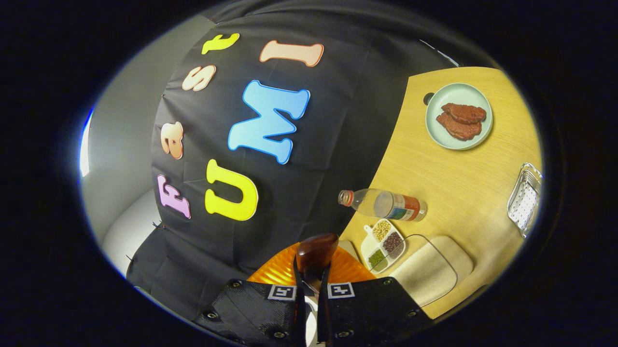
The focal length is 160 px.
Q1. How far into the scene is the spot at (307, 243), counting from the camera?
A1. Along the camera's viewing axis, the spot at (307, 243) is 90 mm out.

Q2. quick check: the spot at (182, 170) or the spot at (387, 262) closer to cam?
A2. In the comparison between the spot at (182, 170) and the spot at (387, 262), the closer to the camera is the spot at (387, 262).

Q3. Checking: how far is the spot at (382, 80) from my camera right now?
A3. In this image, the depth of the spot at (382, 80) is roughly 480 mm.

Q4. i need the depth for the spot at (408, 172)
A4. Looking through the camera, the spot at (408, 172) is about 408 mm away.

